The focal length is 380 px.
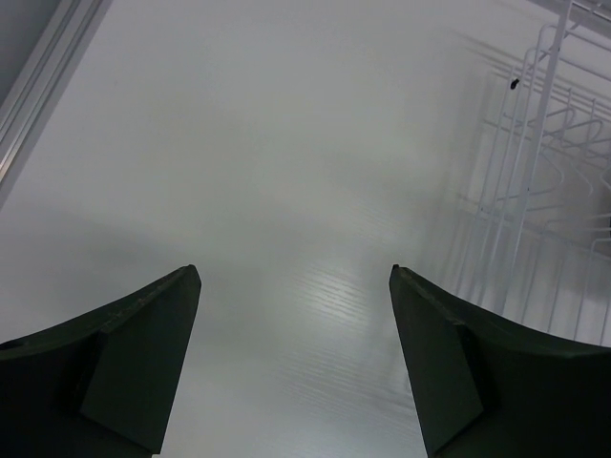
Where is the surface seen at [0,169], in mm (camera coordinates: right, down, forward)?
(-281, -55, 337)

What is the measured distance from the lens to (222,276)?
13.83 inches

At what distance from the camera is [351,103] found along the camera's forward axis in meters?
0.395

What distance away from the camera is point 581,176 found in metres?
0.425

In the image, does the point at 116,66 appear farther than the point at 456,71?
No

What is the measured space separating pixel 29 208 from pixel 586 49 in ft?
2.093

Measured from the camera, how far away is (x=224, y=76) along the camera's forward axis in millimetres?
379

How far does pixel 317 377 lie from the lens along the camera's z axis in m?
0.351

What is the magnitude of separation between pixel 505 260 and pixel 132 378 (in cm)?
39.5

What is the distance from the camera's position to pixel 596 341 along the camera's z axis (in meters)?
0.398

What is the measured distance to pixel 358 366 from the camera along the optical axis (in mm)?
358

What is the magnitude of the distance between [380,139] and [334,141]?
50 millimetres

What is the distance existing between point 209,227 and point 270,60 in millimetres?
186

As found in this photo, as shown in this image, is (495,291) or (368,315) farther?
(495,291)

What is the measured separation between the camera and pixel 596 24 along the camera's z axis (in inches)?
18.33

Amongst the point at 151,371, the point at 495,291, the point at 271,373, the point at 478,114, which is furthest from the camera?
the point at 478,114

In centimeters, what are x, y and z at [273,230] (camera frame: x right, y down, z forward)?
(-3.5, 0.1, 36.4)
